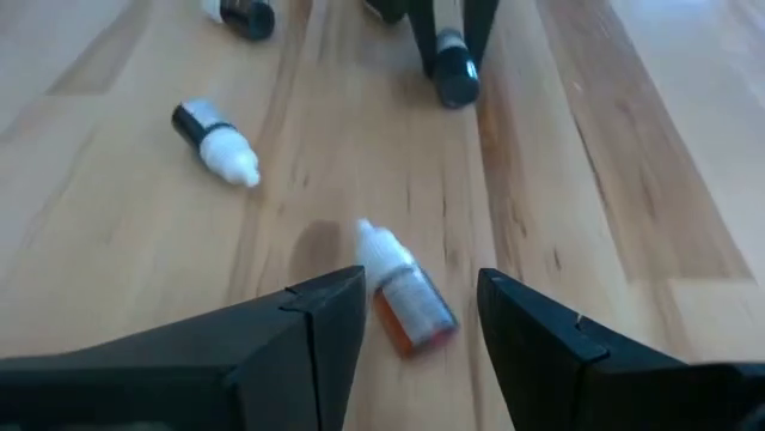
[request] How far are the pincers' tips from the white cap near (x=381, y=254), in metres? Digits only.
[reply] 0.022
